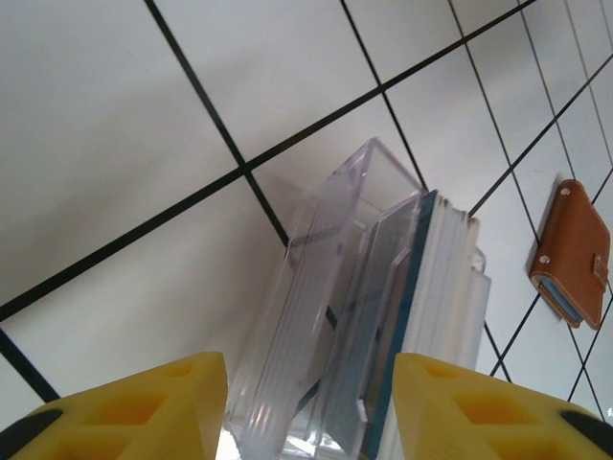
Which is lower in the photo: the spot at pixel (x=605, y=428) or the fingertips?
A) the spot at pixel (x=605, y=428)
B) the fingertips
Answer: A) the spot at pixel (x=605, y=428)
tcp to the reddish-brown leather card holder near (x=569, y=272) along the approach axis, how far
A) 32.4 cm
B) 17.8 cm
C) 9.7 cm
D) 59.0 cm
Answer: B) 17.8 cm
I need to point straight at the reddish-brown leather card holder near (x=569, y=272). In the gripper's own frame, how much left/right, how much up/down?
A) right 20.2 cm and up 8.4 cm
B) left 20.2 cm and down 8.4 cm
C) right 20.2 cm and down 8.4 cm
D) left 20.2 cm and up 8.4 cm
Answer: C) right 20.2 cm and down 8.4 cm
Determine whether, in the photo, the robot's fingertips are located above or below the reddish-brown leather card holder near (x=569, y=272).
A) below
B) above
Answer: A) below
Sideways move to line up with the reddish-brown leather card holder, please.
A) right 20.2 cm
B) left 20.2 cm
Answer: A) right 20.2 cm
